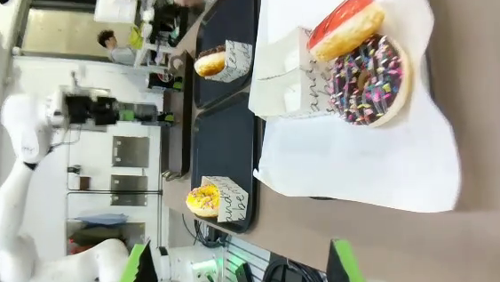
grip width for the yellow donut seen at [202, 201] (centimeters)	5.7
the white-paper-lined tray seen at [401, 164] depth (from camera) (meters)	0.266
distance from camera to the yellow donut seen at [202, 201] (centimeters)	59.5
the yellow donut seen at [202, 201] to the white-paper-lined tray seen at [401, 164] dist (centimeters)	39.9
